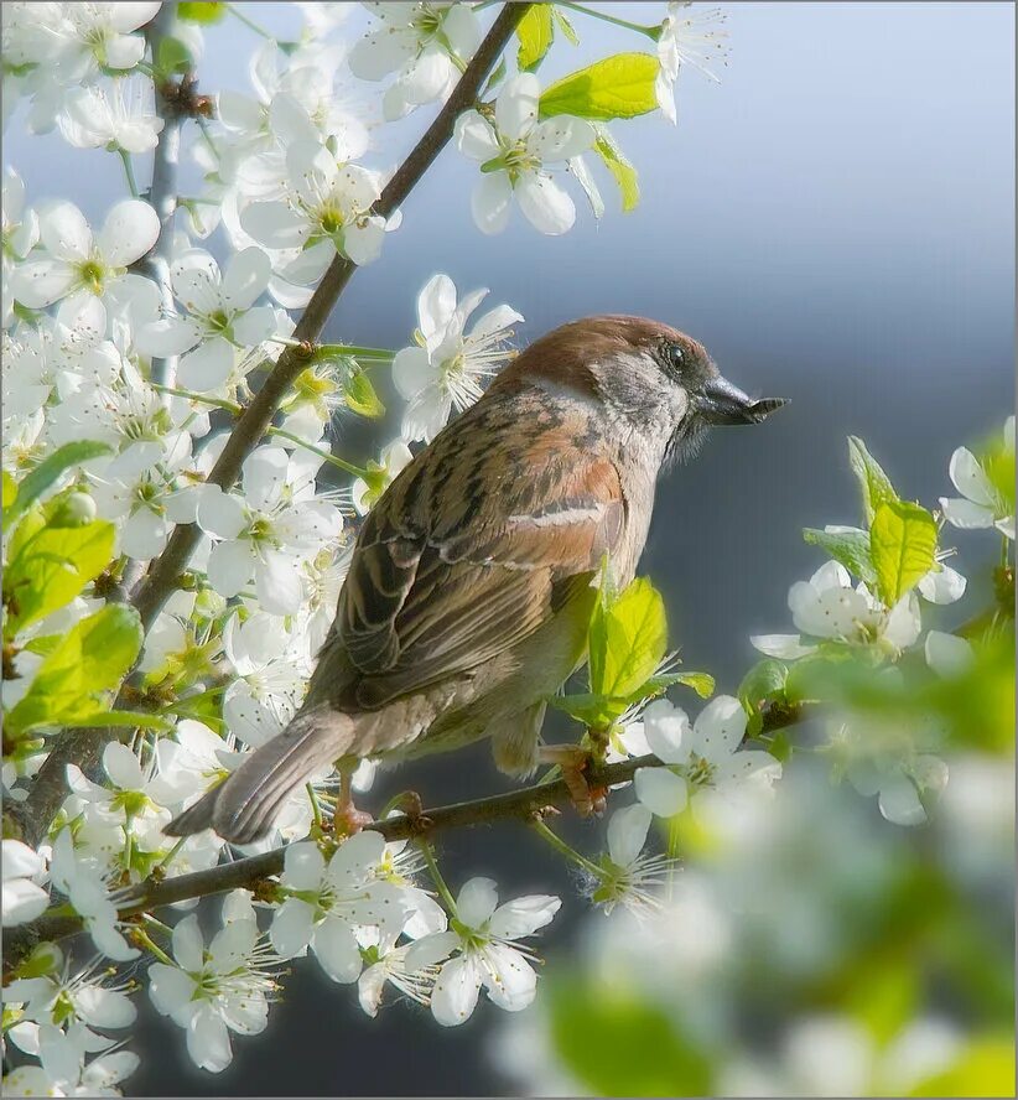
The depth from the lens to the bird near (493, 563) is 354 millimeters.
